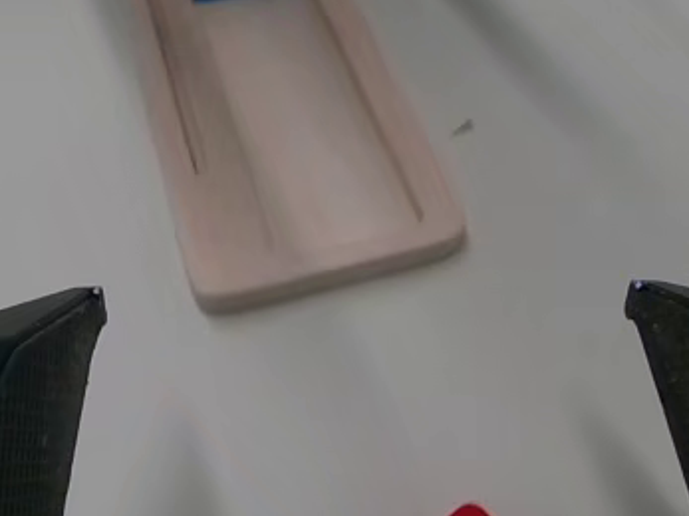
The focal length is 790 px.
Operator: Tell me which of the spot at pixel (441, 382) and the spot at pixel (80, 338) sits nearer to the lens.
Robot: Of the spot at pixel (441, 382) and the spot at pixel (80, 338), the shallower in depth is the spot at pixel (80, 338).
Operator: Tell me which of the spot at pixel (622, 179) and the spot at pixel (233, 395) sits nearer to the lens.
Robot: Of the spot at pixel (622, 179) and the spot at pixel (233, 395), the shallower in depth is the spot at pixel (233, 395).
Operator: Tell me which of the spot at pixel (537, 86) and the spot at pixel (517, 505) sits nearer to the lens.
Robot: Of the spot at pixel (537, 86) and the spot at pixel (517, 505), the shallower in depth is the spot at pixel (517, 505).
Operator: Range to the spot at pixel (604, 106)?
Robot: Judging by eye, the spot at pixel (604, 106) is 198 mm from the camera.
Operator: In the actual world, the spot at pixel (233, 395) is how far from the spot at pixel (441, 382)?
Robot: distance from the spot at pixel (233, 395) to the spot at pixel (441, 382) is roughly 40 mm
Operator: Estimate the real-world distance between the spot at pixel (80, 338) and the spot at pixel (622, 179).
Robot: Measured point to point, the spot at pixel (80, 338) and the spot at pixel (622, 179) are 136 mm apart.
